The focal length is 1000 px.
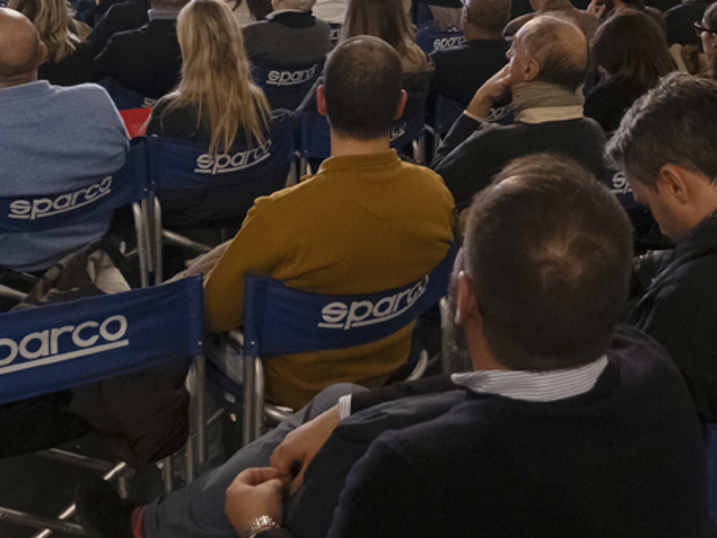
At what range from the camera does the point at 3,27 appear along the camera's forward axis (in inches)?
115

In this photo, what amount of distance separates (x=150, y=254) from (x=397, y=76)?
148 cm

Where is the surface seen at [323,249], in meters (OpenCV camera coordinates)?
(-0.07, -0.05, 2.21)

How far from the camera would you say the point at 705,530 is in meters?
1.31

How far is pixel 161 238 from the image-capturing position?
3589 millimetres

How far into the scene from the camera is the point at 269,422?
2598mm

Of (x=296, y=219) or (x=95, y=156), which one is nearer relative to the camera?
(x=296, y=219)

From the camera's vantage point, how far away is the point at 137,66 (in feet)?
14.6

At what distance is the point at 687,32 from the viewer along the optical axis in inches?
218

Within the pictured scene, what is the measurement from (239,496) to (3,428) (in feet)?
2.93

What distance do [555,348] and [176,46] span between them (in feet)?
11.9

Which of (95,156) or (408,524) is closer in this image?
(408,524)

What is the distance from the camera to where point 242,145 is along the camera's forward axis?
3.51 m

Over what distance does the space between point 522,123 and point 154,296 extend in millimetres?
1381

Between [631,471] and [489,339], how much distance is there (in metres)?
0.23

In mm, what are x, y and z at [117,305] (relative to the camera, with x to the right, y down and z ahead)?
(-477, 68, 2043)

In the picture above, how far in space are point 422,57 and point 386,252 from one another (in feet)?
8.15

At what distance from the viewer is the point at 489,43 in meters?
4.47

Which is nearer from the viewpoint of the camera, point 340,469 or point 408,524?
point 408,524

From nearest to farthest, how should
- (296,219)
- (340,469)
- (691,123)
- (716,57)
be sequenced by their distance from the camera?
1. (340,469)
2. (691,123)
3. (296,219)
4. (716,57)

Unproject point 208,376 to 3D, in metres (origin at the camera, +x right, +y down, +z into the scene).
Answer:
(-0.38, 0.27, 2.64)

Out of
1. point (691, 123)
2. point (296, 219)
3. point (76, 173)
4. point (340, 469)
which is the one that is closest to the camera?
point (340, 469)

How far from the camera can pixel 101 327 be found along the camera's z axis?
204 cm
